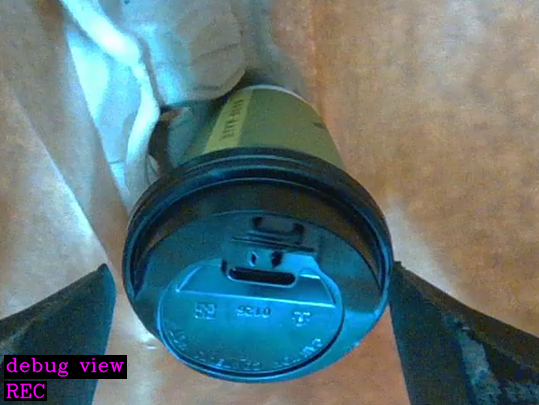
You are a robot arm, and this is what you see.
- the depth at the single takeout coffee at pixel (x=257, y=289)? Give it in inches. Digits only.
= 5.1
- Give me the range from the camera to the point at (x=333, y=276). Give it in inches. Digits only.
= 5.0
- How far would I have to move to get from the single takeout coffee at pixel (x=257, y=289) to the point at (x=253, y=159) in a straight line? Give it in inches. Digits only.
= 1.4
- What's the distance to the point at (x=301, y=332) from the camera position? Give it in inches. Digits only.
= 5.3
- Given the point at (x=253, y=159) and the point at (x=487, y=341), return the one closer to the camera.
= point at (x=487, y=341)
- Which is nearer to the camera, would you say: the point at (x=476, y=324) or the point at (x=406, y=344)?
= point at (x=476, y=324)
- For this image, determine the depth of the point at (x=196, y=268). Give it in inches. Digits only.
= 5.0
